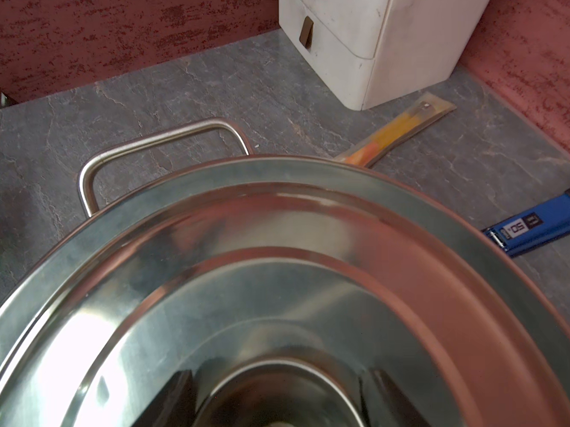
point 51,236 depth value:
327mm
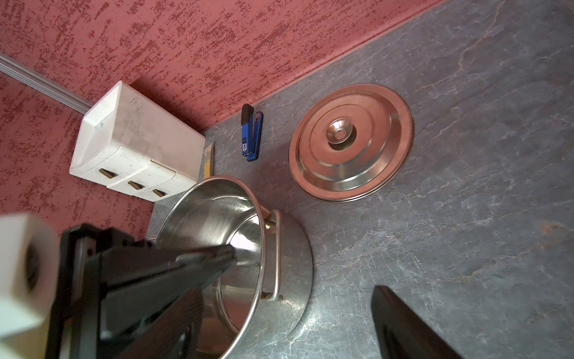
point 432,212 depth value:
330mm
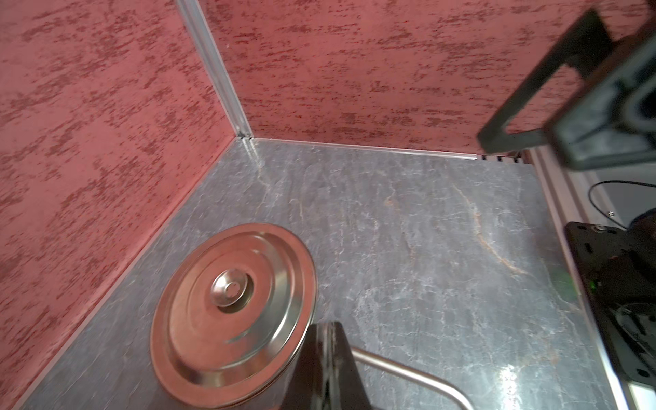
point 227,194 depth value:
524mm
